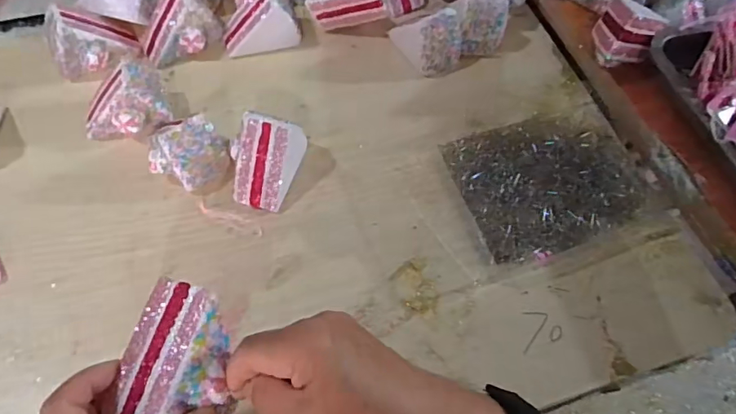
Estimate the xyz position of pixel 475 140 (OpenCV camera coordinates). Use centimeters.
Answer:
(11.8, -7.3, 54.8)

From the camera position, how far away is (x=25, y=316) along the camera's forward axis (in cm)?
45.1

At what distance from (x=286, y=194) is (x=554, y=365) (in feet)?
0.989

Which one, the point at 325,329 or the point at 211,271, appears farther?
the point at 211,271

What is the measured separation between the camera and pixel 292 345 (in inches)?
10.57

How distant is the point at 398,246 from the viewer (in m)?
0.493

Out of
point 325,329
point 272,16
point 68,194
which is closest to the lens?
point 325,329

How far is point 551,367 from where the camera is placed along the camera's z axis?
1.465 ft

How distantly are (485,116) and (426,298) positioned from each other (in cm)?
23.2

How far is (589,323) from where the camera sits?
0.467 metres

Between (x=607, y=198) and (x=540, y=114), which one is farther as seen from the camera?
(x=540, y=114)

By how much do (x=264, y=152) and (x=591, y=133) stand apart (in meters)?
0.366

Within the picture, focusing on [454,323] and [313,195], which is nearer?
[454,323]

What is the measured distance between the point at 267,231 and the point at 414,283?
0.502 feet

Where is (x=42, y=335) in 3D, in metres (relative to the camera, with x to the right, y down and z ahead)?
(-0.288, 0.114, 0.443)

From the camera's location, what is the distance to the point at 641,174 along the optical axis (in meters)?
0.539

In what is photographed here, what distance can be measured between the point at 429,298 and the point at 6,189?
0.445 metres

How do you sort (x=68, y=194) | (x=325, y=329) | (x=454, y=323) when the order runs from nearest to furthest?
(x=325, y=329) → (x=454, y=323) → (x=68, y=194)

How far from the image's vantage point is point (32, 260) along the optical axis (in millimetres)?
475

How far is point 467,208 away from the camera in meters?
0.505

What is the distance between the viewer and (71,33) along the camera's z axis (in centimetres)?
54.7

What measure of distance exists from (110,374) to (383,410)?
0.167 meters

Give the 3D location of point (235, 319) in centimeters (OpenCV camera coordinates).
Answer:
(-12.0, 10.1, 45.1)
